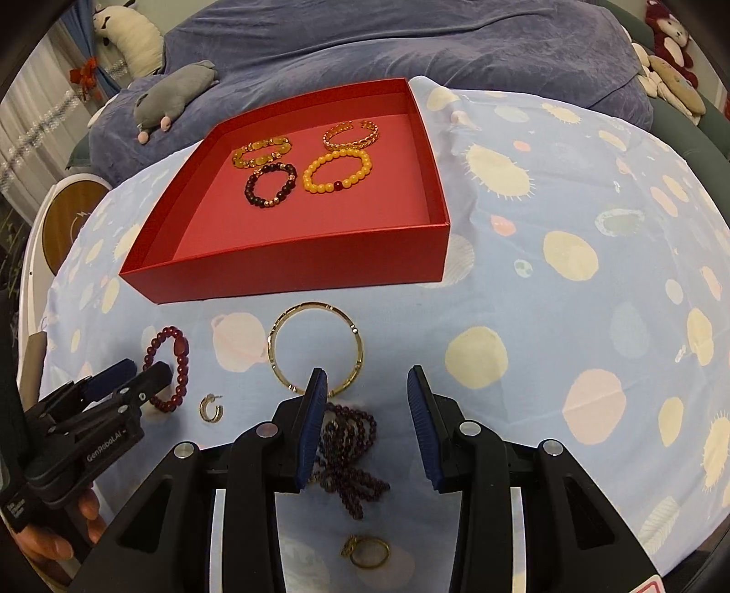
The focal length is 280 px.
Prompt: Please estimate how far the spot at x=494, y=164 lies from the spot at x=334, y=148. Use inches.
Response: 6.0

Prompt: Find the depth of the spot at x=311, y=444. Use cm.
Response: 8.1

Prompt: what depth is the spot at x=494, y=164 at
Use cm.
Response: 20.2

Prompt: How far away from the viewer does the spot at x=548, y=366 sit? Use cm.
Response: 13.1

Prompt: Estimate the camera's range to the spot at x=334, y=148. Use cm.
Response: 24.8

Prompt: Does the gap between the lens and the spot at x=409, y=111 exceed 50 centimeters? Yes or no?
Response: no

